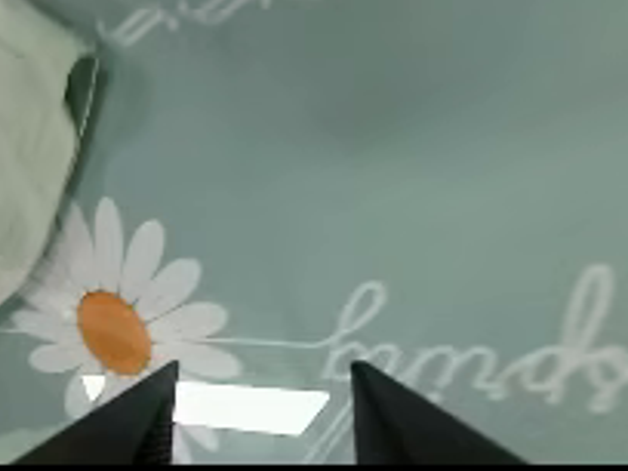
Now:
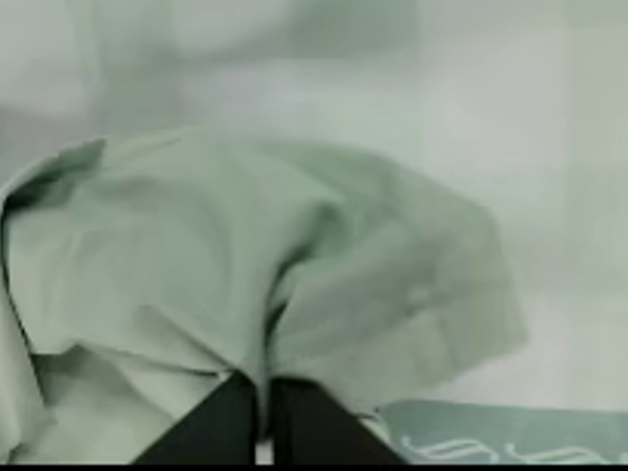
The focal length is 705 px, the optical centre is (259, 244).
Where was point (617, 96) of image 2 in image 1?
out of view
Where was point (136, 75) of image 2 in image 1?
out of view
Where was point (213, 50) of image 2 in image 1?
out of view
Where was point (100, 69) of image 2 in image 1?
out of view
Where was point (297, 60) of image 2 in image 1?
out of view
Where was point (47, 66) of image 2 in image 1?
out of view
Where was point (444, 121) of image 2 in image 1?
out of view
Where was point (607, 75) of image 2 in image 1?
out of view
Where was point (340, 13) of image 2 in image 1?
out of view
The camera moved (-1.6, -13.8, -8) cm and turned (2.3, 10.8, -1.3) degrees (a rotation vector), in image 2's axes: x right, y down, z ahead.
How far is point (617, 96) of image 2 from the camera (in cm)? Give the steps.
Same point in image 1: out of view, so can't triangulate
Depth: about 20.8 cm
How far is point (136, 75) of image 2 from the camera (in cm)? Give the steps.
Same point in image 1: out of view, so can't triangulate
Depth: about 26.0 cm
